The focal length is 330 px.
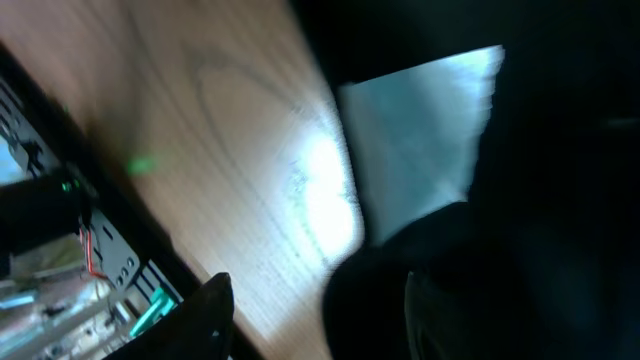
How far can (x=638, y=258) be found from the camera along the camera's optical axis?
14.6cm

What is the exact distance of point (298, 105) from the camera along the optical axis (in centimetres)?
20.0

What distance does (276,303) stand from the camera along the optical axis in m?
0.263

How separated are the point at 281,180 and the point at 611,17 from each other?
0.597ft

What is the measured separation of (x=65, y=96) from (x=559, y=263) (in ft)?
1.357

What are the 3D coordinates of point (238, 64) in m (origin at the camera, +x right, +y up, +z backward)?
(-0.051, 0.074, -0.211)

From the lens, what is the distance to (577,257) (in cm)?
15.6

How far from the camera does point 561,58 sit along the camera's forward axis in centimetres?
13.7

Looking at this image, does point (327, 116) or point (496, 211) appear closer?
point (496, 211)

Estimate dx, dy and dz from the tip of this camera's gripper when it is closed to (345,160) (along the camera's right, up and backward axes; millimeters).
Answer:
(17, 46, -102)

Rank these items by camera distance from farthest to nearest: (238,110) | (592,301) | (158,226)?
(158,226), (238,110), (592,301)

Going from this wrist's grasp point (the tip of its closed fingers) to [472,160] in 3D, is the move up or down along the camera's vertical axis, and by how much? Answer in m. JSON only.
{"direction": "up", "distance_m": 0.044}

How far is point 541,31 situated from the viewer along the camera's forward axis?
0.137 meters

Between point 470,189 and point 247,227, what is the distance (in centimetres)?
16.1

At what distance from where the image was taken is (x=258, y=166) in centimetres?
22.9

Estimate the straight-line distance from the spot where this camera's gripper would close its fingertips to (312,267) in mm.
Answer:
142

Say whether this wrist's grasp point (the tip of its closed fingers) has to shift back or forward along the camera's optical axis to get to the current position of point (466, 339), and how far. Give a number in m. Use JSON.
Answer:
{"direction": "back", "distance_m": 0.035}

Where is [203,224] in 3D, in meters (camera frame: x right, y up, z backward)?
(-0.096, -0.039, -0.275)

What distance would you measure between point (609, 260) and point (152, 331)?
191mm

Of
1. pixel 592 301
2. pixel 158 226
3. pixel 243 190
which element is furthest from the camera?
pixel 158 226

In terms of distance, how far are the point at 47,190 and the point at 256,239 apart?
20.6cm

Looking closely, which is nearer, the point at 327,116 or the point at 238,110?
the point at 327,116

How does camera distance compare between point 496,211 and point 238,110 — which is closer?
point 496,211

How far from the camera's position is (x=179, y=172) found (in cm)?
26.9

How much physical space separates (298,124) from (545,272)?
158 millimetres

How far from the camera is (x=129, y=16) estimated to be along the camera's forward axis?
0.242 meters

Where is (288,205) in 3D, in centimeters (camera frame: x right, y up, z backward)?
(-2.0, -1.9, -22.7)
